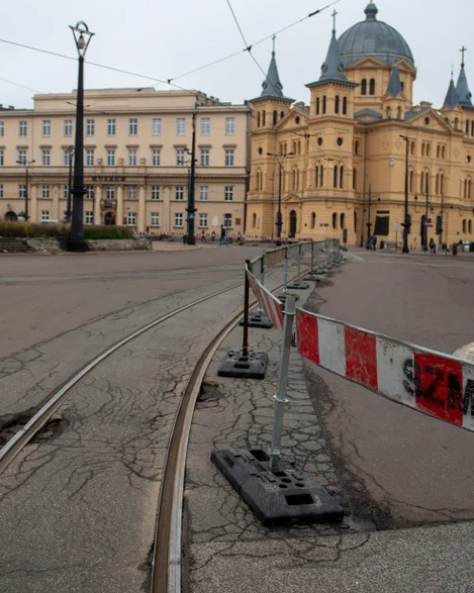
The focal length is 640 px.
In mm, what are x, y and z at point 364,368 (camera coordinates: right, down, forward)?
(764, 430, 3882)

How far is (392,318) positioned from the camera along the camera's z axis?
1230 centimetres

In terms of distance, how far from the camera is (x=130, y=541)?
369cm

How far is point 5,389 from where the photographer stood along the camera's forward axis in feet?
22.2

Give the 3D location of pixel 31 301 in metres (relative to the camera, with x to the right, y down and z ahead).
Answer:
(-4.22, 0.10, 13.18)

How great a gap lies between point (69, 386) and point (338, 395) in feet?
9.48

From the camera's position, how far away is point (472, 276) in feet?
78.1

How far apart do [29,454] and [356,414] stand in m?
3.08

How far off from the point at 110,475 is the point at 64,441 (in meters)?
0.83

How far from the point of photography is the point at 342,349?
13.4 feet

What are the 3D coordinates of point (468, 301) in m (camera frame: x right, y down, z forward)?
(5.52, 0.12, 15.40)

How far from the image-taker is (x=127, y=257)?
29601mm

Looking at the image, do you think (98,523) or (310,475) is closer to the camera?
(98,523)

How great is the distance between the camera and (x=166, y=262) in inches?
1069

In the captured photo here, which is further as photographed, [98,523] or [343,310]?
[343,310]

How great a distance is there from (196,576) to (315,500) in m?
1.09

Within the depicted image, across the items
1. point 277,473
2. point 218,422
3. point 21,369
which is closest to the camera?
point 277,473

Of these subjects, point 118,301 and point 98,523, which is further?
point 118,301

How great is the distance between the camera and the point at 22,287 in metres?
15.5

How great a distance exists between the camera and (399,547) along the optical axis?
3.69m

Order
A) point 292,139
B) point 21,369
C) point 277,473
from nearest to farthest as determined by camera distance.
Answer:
point 277,473 < point 21,369 < point 292,139

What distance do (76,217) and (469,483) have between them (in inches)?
1062

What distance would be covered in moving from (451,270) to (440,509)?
2476 centimetres
